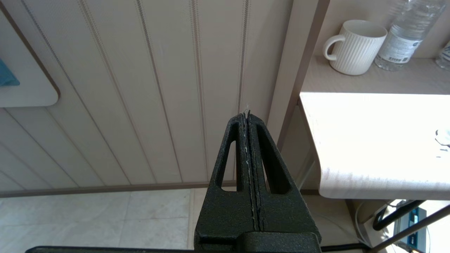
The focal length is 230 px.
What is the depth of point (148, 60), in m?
0.629
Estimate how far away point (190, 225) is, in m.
1.003
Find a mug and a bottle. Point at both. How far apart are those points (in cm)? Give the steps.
Mug: pixel (360, 39), depth: about 47.6 cm
Bottle: pixel (413, 24), depth: about 47.6 cm
Difference across the image: about 11.3 cm
Depth difference = 47.6 - 47.6 = 0.0 cm
Straight-line distance = sqrt(difference across the image^2 + depth difference^2) = sqrt(11.3^2 + 0.0^2) = 11.3 cm
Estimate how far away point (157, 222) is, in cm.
100.9
